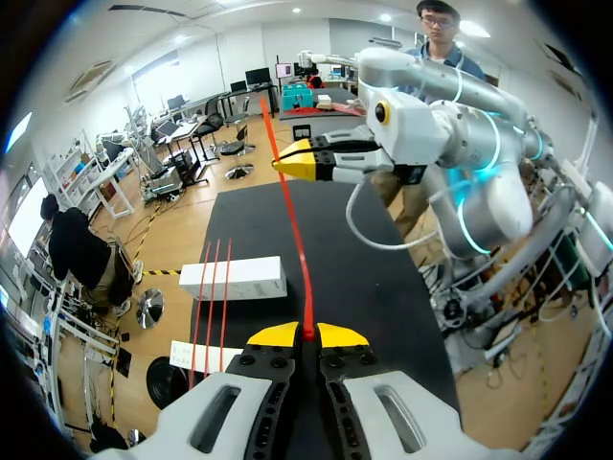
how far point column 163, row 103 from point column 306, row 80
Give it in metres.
4.04
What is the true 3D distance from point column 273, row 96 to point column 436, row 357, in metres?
4.93
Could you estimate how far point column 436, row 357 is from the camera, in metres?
0.38
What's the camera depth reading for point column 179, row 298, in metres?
1.32
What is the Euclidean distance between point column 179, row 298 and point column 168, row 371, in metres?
0.93
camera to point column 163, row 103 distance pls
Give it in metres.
3.47
